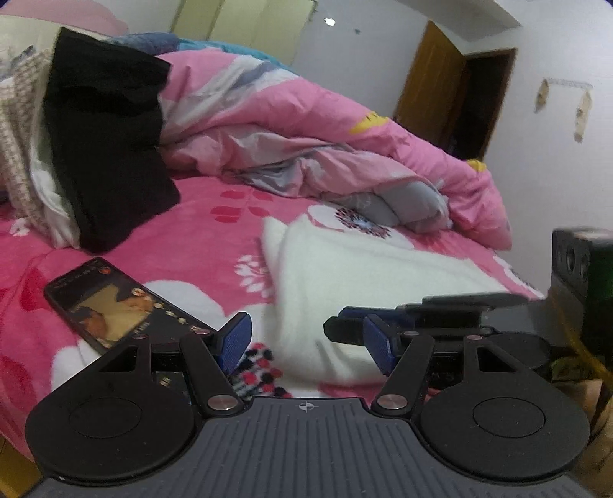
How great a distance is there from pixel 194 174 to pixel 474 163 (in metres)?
0.937

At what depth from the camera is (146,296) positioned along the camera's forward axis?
0.212 m

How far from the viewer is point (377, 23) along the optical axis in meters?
2.016

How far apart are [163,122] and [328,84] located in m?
2.350

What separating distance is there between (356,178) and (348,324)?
1.631 feet

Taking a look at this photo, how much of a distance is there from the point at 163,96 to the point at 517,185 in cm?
204.5

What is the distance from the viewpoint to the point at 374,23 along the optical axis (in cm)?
201.8

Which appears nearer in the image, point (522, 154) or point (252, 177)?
point (252, 177)

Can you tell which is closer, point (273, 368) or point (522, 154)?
point (273, 368)

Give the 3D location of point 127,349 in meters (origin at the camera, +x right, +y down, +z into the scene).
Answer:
(-0.062, 0.033, 0.081)

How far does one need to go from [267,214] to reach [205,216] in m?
0.128

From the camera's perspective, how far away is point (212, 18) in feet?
5.131

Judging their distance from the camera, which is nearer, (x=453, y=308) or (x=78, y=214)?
(x=453, y=308)

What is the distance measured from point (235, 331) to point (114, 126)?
34.8cm

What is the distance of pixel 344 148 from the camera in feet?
2.165

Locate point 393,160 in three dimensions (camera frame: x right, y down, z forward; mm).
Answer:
(212, -228, 658)

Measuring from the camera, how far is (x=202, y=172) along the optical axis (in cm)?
53.5

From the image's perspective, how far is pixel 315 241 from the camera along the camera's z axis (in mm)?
359

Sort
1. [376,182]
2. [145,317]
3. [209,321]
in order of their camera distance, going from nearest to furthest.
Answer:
1. [145,317]
2. [209,321]
3. [376,182]

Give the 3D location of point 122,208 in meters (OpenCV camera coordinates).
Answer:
(-0.219, -0.054, 0.288)

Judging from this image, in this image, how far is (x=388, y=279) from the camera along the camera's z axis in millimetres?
333

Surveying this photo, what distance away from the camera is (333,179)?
62.3 cm

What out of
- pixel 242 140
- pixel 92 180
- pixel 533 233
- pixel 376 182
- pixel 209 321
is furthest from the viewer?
pixel 533 233
